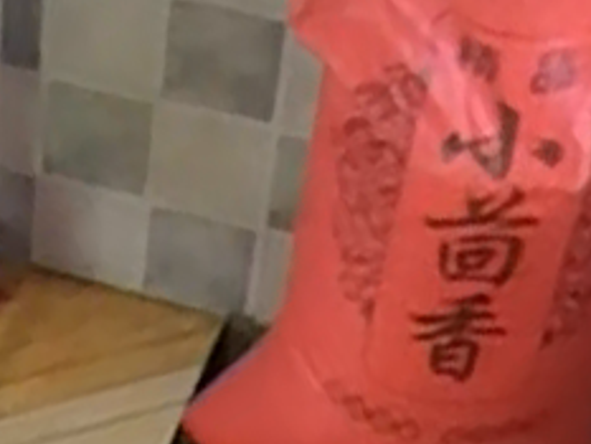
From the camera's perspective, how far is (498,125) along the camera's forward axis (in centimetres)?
157.5

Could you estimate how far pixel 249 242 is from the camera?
2.047 metres

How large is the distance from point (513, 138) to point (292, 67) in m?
0.420

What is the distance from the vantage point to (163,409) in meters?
1.931

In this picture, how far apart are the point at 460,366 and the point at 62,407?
0.512 meters

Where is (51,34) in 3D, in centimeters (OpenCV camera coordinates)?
(-30.8, -23.9, 207.0)

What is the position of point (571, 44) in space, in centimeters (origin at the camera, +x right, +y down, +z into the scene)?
(25.8, -16.8, 159.8)

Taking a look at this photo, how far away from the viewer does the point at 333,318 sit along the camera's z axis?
1686 mm

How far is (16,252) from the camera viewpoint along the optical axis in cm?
211.4

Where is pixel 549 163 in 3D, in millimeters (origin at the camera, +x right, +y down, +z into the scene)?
(231, -54, 1557)

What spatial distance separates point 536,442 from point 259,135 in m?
0.498

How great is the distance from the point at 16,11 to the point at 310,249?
1.712 feet

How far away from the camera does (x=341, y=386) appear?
1.705m

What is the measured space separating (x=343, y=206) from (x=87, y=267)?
0.519 metres

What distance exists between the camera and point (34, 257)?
207.6cm

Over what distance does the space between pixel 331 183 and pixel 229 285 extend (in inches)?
16.65

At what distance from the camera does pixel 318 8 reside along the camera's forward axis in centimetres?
166.2

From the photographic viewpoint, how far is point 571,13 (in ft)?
5.316
